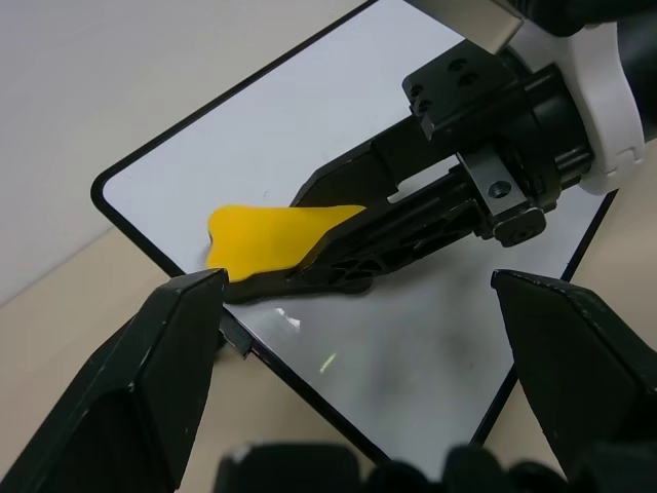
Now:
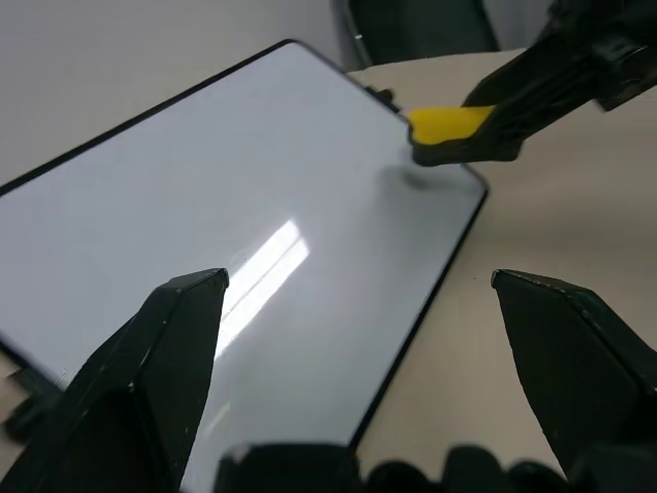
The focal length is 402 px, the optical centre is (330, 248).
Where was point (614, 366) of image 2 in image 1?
on the gripper
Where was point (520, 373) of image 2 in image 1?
on the gripper
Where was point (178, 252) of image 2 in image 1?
hidden
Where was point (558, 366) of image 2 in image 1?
on the gripper
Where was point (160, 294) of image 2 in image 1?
on the gripper
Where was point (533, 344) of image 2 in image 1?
on the gripper
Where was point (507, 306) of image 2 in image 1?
on the gripper
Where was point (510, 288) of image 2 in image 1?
on the gripper
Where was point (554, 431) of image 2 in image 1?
on the gripper
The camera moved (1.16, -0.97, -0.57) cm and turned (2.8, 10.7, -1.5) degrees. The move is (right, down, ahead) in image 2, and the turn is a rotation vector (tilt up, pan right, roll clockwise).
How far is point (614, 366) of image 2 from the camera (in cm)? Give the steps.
In image 1: it moves with the camera, so can't triangulate
Estimated depth ≈ 6.4 cm
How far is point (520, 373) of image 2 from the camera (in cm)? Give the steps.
In image 1: it moves with the camera, so can't triangulate
Estimated depth ≈ 9.1 cm
